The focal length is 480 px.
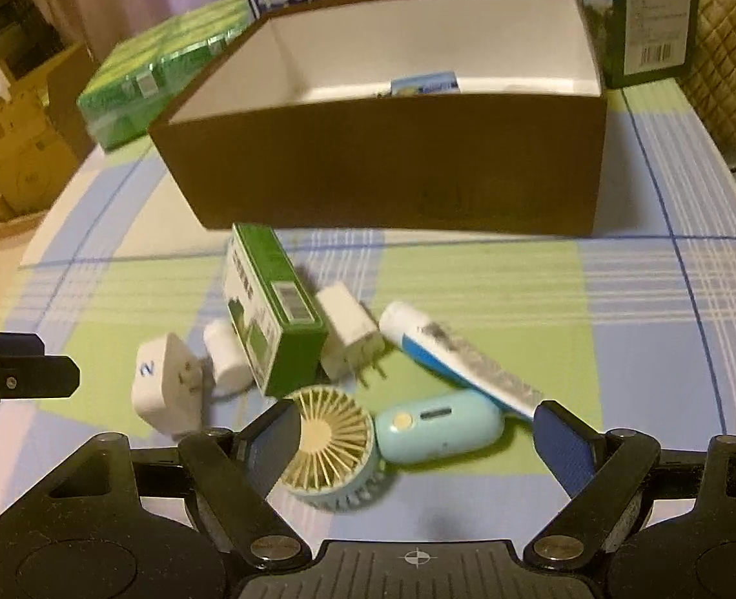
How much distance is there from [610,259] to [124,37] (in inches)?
74.90

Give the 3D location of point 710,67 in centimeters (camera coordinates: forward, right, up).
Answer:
(50.1, 47.8, 33.3)

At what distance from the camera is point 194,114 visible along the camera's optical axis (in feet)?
1.31

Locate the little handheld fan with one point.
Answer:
(335, 442)

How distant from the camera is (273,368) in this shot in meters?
0.28

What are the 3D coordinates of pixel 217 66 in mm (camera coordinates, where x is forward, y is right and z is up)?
(419, -152, 225)

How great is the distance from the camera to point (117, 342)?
1.242 ft

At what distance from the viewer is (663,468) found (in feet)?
0.25

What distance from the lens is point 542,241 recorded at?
0.34 metres

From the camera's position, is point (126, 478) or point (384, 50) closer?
point (126, 478)

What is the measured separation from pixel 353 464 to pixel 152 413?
135mm

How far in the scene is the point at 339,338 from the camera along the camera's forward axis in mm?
294

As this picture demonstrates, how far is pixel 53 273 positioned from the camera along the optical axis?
1.556 ft

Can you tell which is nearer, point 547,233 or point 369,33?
point 547,233

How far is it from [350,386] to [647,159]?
0.32m

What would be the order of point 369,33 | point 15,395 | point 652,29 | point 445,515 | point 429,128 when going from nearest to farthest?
point 15,395
point 445,515
point 429,128
point 652,29
point 369,33

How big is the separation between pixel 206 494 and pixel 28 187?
1.50m

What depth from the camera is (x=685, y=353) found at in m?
0.25

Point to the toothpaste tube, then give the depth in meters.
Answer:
[463,355], 0.262 meters
